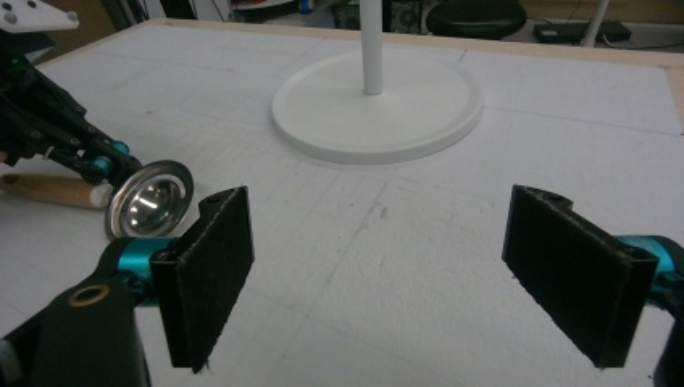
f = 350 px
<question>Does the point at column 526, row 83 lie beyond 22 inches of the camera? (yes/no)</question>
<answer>no</answer>
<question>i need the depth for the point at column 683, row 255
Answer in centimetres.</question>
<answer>Roughly 7.2 centimetres.</answer>
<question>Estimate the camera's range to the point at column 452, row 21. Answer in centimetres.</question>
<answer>About 107.7 centimetres.</answer>
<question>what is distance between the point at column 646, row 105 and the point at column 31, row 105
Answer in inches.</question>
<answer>approx 19.3 inches</answer>
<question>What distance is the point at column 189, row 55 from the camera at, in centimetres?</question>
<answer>About 51.5 centimetres.</answer>
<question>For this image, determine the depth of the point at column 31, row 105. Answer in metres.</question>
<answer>About 0.250 metres.</answer>
